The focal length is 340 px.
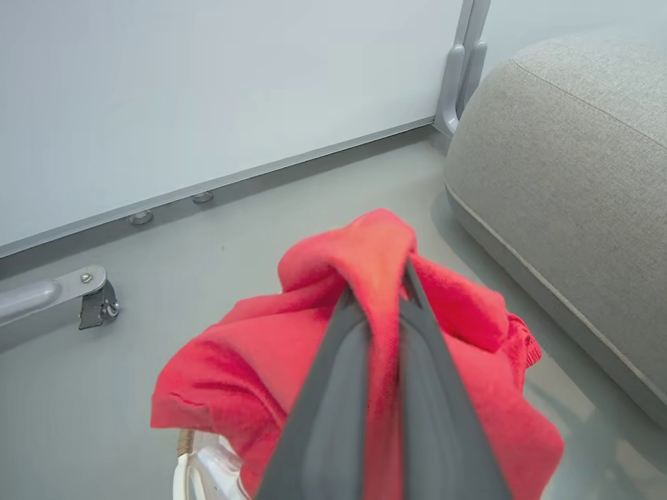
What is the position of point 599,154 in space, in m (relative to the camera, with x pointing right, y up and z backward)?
(0.281, 0.101, -0.321)

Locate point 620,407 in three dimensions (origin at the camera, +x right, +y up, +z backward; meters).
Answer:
(0.412, -0.230, -0.436)

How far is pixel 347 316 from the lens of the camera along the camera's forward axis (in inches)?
3.23

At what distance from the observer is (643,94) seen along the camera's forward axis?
1.016ft

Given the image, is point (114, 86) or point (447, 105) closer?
point (114, 86)

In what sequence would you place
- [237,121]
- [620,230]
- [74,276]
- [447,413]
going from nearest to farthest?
[447,413] < [620,230] < [74,276] < [237,121]

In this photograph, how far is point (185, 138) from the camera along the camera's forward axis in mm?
544

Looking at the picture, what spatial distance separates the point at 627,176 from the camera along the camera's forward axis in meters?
0.30

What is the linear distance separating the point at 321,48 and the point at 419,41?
20.5 centimetres

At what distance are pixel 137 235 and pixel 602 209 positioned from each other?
712 millimetres

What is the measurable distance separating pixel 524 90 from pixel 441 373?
443mm

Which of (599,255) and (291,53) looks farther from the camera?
(291,53)

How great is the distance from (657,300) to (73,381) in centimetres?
71.6

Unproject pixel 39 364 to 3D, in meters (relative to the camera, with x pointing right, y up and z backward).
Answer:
(-0.407, -0.159, -0.502)

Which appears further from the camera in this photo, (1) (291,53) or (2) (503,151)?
(1) (291,53)

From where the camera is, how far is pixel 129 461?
42.8cm

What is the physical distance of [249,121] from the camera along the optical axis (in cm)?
57.3

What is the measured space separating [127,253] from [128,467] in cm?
33.6

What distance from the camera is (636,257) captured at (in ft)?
1.02

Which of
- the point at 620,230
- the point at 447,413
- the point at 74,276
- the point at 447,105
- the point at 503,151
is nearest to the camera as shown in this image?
the point at 447,413

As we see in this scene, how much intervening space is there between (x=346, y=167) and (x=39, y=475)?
682mm

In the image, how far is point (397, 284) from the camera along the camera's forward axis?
88 mm

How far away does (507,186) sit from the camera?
430 mm
